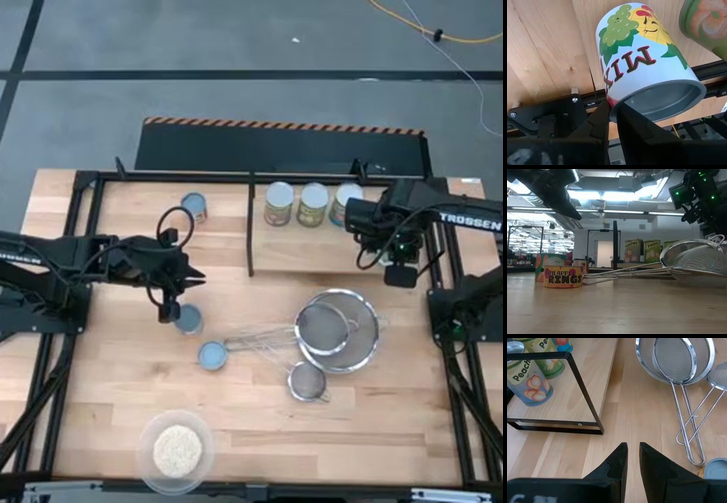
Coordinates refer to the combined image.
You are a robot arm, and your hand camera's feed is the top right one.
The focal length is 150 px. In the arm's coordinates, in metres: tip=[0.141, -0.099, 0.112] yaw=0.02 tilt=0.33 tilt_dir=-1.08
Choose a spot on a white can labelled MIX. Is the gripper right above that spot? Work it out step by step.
White can labelled MIX: pixel (634, 54)
Where the gripper would land: (595, 54)
Error right in the picture ≈ 0.016 m
Error up in the picture ≈ 0.035 m
Picture right, in the arm's axes = (cos(yaw), sin(yaw)) = (cos(0.02), sin(0.02)) = (1.000, 0.020)
Picture up, in the arm's axes = (-sin(yaw), cos(yaw)) = (-0.020, 1.000)
Move = error right * picture right + error up * picture up = 0.016 * (1.000, 0.020) + 0.035 * (-0.020, 1.000) = (0.015, 0.035) m
New position = tip + move = (0.141, -0.099) + (0.015, 0.035) = (0.156, -0.064) m
Distance to move = sqrt(0.015^2 + 0.035^2) = 0.038 m
Lined up (within 0.02 m)? 0.038 >= 0.02, so no
